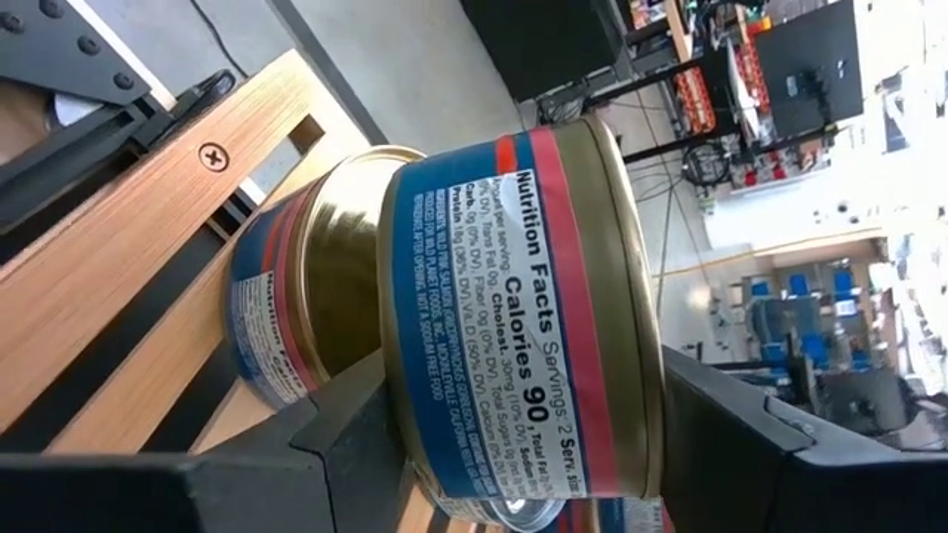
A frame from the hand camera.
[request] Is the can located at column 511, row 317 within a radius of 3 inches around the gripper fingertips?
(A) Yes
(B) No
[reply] (A) Yes
